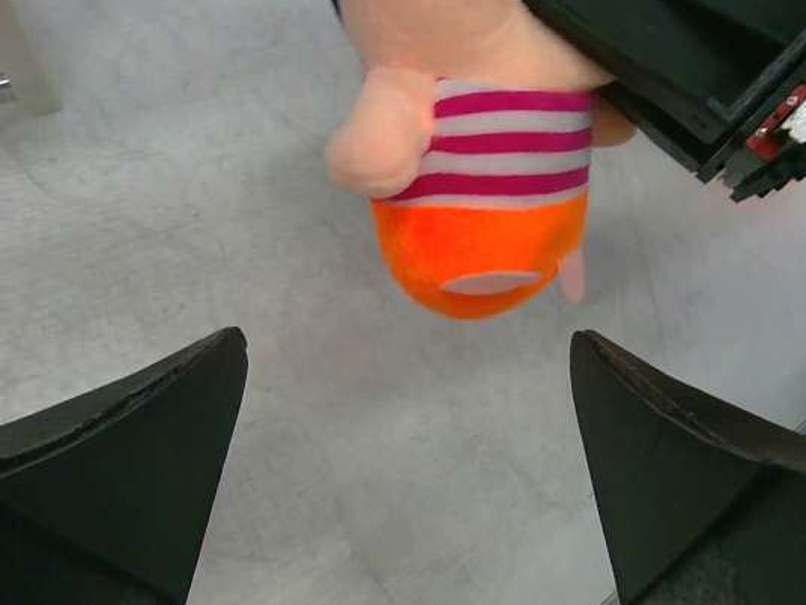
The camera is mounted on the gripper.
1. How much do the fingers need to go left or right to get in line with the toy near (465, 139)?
Right: 1.4 cm.
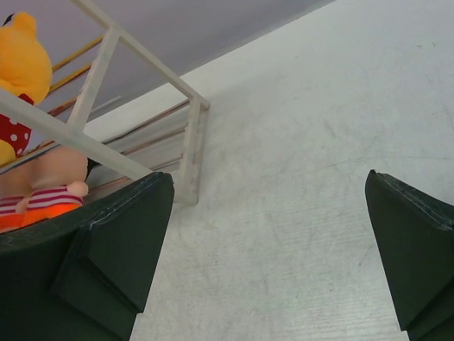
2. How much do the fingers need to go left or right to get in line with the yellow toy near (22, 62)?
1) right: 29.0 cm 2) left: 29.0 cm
2)
